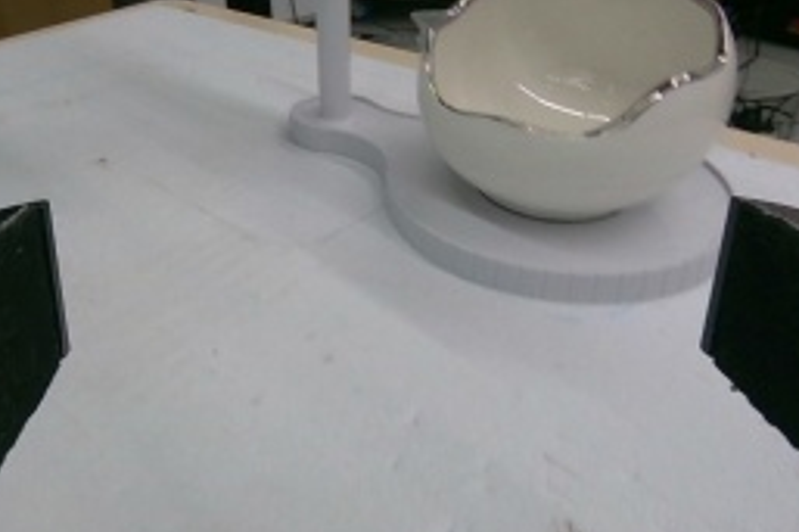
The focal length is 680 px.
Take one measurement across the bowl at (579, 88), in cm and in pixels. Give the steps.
True size: about 12.4 cm
Opposite edges: (421, 87), (735, 87)
Apparent size = 735 - 421 = 314 px
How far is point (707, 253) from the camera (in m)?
0.286
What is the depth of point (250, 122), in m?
0.462
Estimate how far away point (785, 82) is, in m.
2.072
